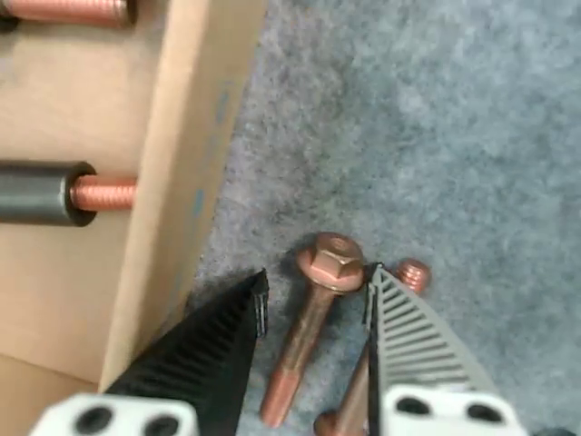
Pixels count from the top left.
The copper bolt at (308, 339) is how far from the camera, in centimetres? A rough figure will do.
14 centimeters
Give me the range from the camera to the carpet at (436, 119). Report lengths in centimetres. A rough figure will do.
12 centimeters
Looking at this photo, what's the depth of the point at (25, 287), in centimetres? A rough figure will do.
14 centimeters
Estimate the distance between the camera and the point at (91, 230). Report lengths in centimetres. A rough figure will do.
13 centimeters
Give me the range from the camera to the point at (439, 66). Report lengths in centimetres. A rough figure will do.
11 centimeters
